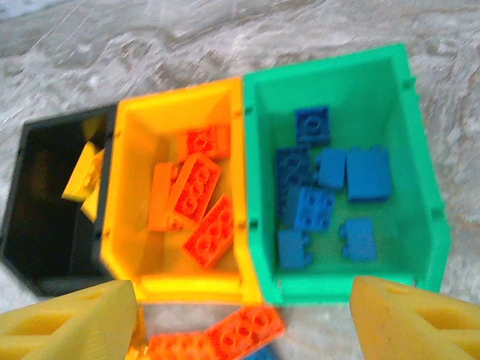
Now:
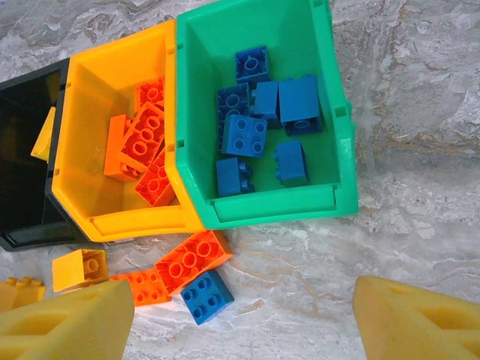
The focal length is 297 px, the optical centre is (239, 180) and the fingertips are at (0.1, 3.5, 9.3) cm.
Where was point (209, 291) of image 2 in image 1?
out of view
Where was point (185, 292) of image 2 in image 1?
out of view
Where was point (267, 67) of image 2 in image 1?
[330, 130]
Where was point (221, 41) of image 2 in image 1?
[284, 99]
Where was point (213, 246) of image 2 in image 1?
[271, 321]
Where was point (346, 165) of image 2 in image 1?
[436, 265]
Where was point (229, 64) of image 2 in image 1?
[286, 119]
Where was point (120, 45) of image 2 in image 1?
[179, 97]
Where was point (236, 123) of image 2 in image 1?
[307, 200]
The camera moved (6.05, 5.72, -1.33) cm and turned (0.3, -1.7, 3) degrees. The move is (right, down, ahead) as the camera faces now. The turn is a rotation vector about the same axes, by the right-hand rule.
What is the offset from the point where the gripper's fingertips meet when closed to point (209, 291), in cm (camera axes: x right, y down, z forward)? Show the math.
Same point in image 1: out of view, so can't triangulate
Depth by eye ≈ 24.5 cm
Right of the camera = (x − centre x) × depth ÷ focal length = (209 − 239) × 24.5 ÷ 297 = -2.5 cm
Down from the camera = (y − centre y) × depth ÷ focal length = (291 − 180) × 24.5 ÷ 297 = 9.2 cm
Offset = (right, down, depth) − fingertips = (-2.5, 9.2, 24.5) − (0.1, 3.5, 9.3) = (-2.6, 5.7, 15.2) cm
If I closed now, would that point be between the fingertips? no
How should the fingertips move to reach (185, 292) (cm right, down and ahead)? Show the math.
Same point in image 1: out of view, so can't triangulate
Depth by eye ≈ 24.7 cm
Right of the camera = (x − centre x) × depth ÷ focal length = (185 − 239) × 24.7 ÷ 297 = -4.5 cm
Down from the camera = (y − centre y) × depth ÷ focal length = (292 − 180) × 24.7 ÷ 297 = 9.3 cm
Offset = (right, down, depth) − fingertips = (-4.5, 9.3, 24.7) − (0.1, 3.5, 9.3) = (-4.6, 5.8, 15.4) cm
If I closed now, would that point be between the fingertips? no
